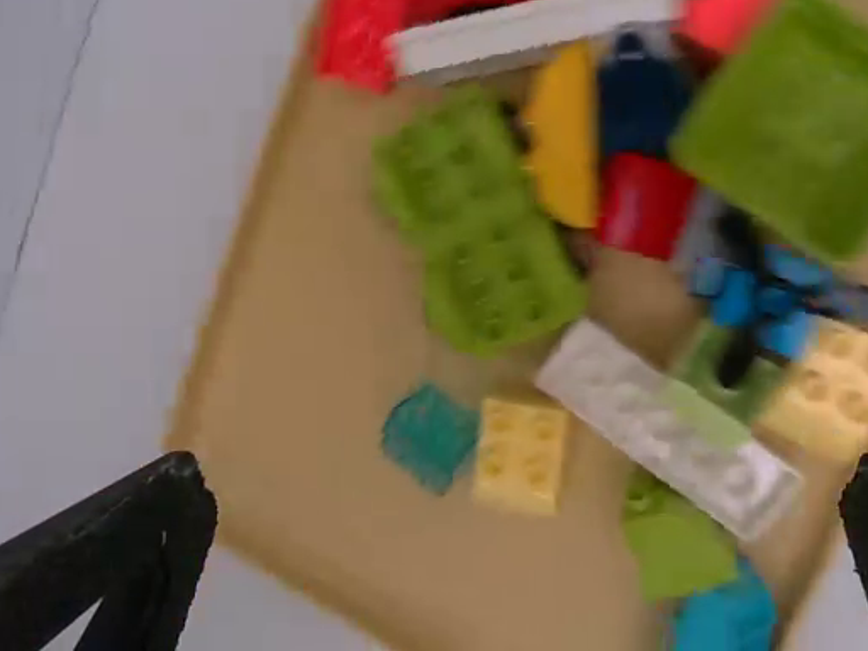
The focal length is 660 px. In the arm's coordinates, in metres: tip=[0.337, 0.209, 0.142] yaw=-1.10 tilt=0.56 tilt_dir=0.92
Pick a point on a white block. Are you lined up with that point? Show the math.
White block: at (670, 428)
Spot straight below the gripper: (635, 360)
Offset right in the image ≈ 0.013 m
Offset up in the image ≈ -0.026 m
Image right, in the arm's axes = (cos(yaw), sin(yaw)) = (cos(-1.10), sin(-1.10)) = (0.454, -0.891)
Image up, in the arm's axes = (-sin(yaw), cos(yaw)) = (0.891, 0.454)
Move = offset right × image right + offset up × image up = 0.013 × (0.454, -0.891) + (-0.026) × (0.891, 0.454) = (-0.017, -0.023) m
Target = tip + move = (0.337, 0.209) + (-0.017, -0.023) = (0.320, 0.186) m
Length of the move = √((-0.017)² + (-0.023)²) = 0.029 m
Lined up (within 0.02 m)? 0.029 ≥ 0.02, so no
